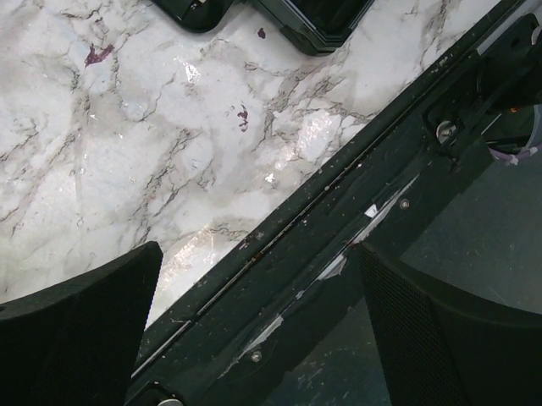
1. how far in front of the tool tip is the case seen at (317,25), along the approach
About 0.218 meters
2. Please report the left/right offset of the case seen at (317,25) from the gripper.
Right by 0.044 meters
